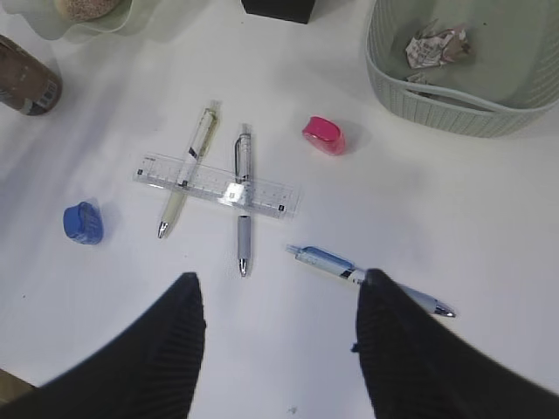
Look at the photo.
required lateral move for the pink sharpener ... Right.
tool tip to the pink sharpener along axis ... 26.5 centimetres.
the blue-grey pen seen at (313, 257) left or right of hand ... Right.
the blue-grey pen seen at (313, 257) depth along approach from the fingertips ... 22.1 centimetres.
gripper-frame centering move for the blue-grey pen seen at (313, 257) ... Right by 3.5 centimetres; down by 13.5 centimetres.
